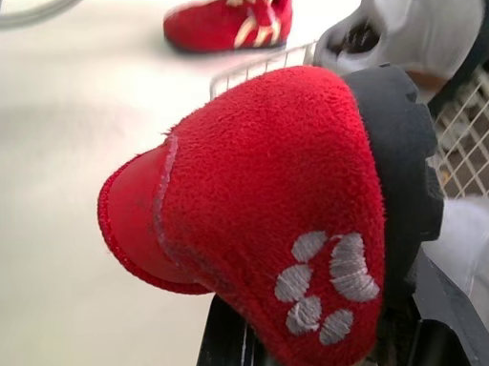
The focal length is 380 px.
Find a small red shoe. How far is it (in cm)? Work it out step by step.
Position in the image: (237, 21)
Opposite edges: (163, 23), (292, 15)
Size in pixels = sqrt((292 - 163)^2 + (23 - 15)^2) = 129 px
True size ≈ 15.8 cm
Distance from the camera = focal length * true size / size in pixels = 380 * 15.8 / 129 = 46.5 cm
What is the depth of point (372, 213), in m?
0.055
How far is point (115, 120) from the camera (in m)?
0.375
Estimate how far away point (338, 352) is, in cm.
6.0
